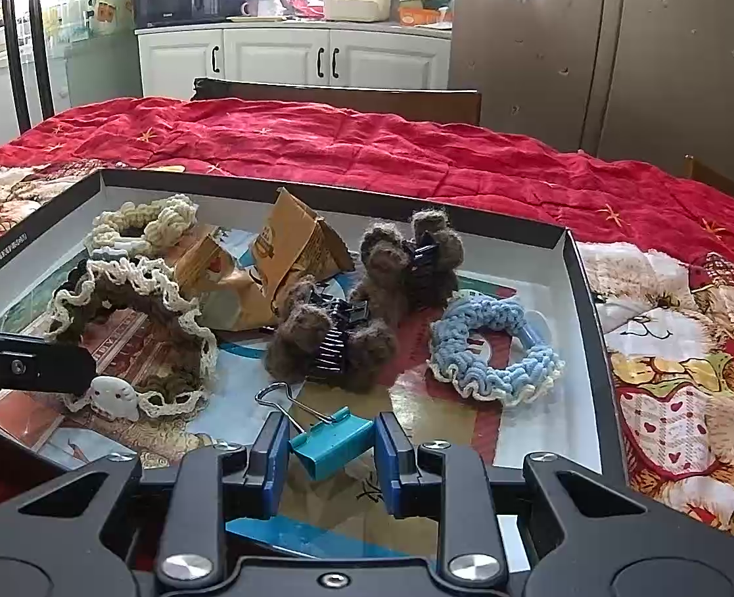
What is the true 3D distance from the point at 355,206 to the point at 83,144? Use cm. Round it. Format: JSON
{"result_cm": 37}
Estimate the real-world distance between the point at 556,18 and the point at 629,127. Use cm. Round it. Format: JSON
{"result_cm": 35}
closest to cam between the point at 83,144 and the point at 535,20? Format: JSON
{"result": "point at 83,144"}
Distance from camera: which is greater, the point at 560,392 or the point at 355,206? Format: JSON
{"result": "point at 355,206"}
